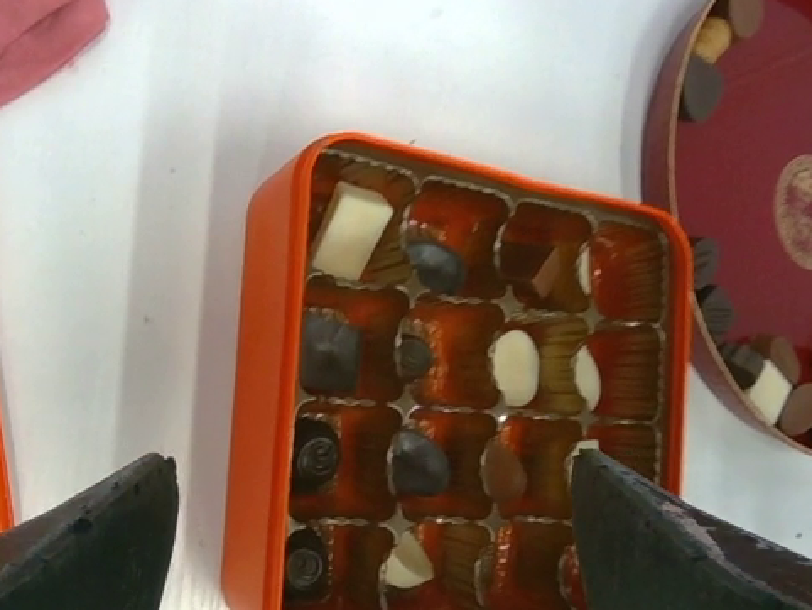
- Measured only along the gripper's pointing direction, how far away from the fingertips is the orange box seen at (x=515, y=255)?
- ~151 mm
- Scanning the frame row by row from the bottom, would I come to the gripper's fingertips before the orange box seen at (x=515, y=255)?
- yes
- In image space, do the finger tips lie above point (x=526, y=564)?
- yes
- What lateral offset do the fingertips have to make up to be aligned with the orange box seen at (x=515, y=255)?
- right 59 mm
